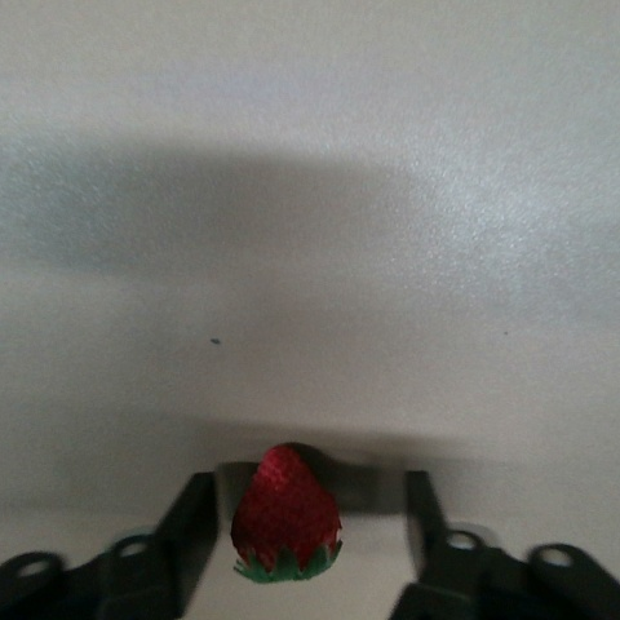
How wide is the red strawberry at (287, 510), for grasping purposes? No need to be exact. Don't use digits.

three centimetres

